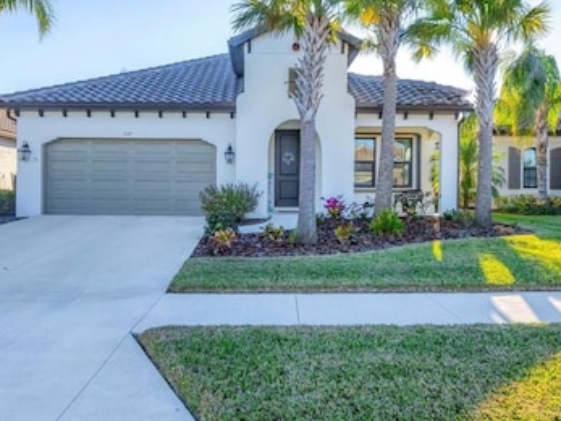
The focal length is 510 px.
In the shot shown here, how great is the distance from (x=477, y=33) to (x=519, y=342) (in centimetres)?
880

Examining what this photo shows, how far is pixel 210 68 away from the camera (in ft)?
59.6

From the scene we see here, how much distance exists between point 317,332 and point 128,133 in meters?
11.0

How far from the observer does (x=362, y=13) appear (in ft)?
35.2

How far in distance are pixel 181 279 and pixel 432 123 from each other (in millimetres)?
10239

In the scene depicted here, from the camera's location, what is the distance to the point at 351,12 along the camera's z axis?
1043 centimetres

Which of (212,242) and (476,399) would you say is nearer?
(476,399)

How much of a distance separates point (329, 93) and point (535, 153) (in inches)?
393

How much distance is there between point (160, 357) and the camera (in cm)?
455

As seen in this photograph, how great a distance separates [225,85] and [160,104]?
2646mm

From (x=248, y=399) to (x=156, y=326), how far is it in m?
2.12

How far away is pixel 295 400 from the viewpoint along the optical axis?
3670 millimetres

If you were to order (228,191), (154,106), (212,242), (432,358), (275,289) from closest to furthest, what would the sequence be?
1. (432,358)
2. (275,289)
3. (212,242)
4. (228,191)
5. (154,106)

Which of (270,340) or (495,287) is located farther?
(495,287)

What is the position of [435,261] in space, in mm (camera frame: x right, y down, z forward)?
(2572, 841, 8587)

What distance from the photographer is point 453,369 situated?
422 centimetres

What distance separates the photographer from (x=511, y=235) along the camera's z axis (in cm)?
1144

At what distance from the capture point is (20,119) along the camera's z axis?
46.9ft

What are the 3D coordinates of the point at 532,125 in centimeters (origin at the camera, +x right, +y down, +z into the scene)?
(876, -297, 1795)

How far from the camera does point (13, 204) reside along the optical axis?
15010 mm

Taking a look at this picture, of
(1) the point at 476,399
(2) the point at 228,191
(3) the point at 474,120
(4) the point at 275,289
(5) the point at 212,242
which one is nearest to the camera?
(1) the point at 476,399

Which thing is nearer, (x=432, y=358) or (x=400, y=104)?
(x=432, y=358)

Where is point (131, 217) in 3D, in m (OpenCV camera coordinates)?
(-4.27, 0.20, 14.33)
